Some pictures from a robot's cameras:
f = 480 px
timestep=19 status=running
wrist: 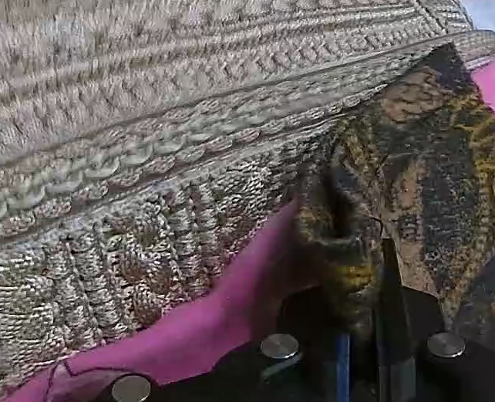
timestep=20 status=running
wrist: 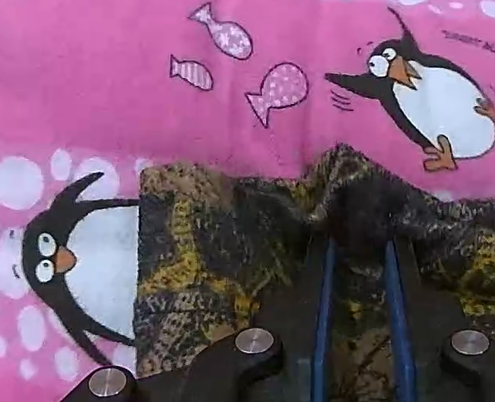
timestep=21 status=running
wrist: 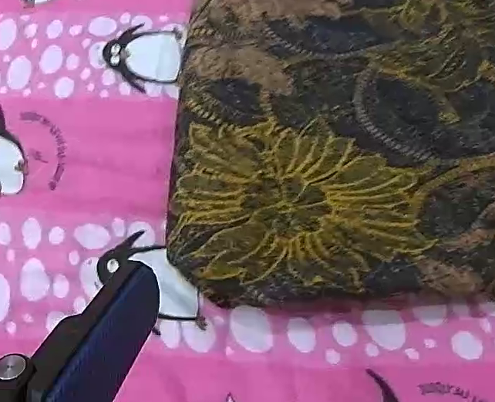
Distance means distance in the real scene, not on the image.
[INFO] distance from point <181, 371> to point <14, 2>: 264 mm
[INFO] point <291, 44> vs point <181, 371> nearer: Point <181, 371>
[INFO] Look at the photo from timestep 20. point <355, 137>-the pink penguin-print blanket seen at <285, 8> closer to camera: Point <355, 137>
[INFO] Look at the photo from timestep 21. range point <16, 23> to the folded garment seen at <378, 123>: 246 mm
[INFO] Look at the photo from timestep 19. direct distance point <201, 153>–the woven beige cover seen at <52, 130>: 33 mm
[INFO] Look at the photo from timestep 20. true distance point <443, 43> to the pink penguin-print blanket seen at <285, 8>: 54 mm
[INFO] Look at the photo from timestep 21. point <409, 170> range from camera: 207 mm
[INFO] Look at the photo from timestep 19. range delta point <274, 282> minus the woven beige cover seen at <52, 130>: 21 mm
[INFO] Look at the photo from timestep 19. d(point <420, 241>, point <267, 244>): 49 mm
